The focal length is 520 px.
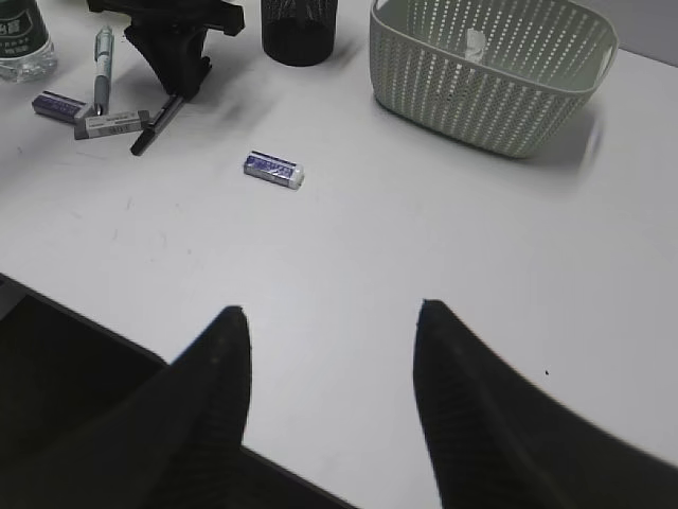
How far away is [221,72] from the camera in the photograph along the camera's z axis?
0.517 metres

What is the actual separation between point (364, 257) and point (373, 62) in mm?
189

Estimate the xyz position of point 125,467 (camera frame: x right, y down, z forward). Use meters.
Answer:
(-0.026, 0.027, 0.062)

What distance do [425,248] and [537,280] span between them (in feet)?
0.288

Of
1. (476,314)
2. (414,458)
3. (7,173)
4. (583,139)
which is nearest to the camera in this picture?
(414,458)

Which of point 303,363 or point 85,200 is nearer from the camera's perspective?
point 303,363

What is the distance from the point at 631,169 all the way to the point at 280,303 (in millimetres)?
351

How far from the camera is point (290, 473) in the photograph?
0.994 feet

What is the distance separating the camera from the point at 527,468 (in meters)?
0.062

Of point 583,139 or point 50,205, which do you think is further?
point 583,139

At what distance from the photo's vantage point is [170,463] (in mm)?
64

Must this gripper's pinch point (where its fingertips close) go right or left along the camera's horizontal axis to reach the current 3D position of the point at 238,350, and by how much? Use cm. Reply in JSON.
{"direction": "left", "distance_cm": 1.9}

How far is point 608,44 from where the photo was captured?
0.461 m

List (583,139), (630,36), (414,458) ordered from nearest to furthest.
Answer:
(414,458), (583,139), (630,36)

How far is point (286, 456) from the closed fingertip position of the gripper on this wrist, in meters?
0.216

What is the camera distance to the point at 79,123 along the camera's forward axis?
0.447 meters

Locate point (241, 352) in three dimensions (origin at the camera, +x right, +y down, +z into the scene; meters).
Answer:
(-0.020, 0.024, 0.105)

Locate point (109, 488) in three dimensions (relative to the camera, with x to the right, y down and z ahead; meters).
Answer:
(-0.025, 0.028, 0.057)

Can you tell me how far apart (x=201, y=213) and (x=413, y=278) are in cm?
17.3

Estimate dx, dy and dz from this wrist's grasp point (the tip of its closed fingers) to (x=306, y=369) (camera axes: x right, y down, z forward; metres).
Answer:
(-0.022, 0.062, 0.219)

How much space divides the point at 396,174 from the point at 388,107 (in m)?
0.082

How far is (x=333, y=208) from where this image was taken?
425 millimetres

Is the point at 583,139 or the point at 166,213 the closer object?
the point at 166,213

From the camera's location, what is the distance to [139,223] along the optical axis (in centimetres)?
39.9

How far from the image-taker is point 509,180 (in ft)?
1.517

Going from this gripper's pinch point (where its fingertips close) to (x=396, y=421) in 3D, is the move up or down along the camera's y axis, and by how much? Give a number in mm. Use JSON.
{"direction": "down", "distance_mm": 91}

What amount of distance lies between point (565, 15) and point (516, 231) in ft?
0.733
